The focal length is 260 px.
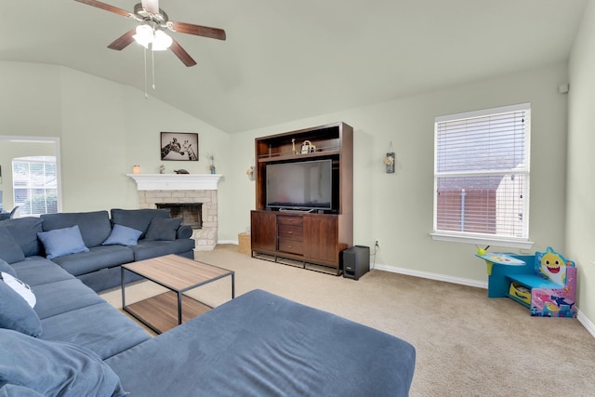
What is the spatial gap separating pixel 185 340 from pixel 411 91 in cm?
369

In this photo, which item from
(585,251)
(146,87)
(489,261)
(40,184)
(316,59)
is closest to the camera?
(585,251)

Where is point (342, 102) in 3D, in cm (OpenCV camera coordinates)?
(69, -146, 397)

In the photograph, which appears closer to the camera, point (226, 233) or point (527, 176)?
point (527, 176)

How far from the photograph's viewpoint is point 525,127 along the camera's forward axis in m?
2.92

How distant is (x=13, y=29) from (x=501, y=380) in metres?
6.53

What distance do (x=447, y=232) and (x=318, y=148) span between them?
89.0 inches

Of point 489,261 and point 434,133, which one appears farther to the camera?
point 434,133

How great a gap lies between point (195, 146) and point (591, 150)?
5.91 metres

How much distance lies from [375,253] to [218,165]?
3.85 meters

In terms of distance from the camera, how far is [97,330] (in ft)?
4.75

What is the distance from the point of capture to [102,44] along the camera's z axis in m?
3.86

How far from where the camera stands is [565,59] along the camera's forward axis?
105 inches

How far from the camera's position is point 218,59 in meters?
3.76

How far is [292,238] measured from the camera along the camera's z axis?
13.6ft

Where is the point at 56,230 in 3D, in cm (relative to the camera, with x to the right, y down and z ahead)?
(-292, 38, 314)

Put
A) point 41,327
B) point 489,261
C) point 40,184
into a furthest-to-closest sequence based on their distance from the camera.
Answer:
1. point 40,184
2. point 489,261
3. point 41,327

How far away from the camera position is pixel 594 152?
6.99ft

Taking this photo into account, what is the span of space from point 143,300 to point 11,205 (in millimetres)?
6713

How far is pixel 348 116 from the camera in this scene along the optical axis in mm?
4102

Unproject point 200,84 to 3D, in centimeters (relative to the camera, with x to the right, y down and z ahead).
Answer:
(-166, -196, 444)

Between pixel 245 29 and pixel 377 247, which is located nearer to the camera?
pixel 245 29

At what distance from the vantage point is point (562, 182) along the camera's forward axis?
8.96 feet
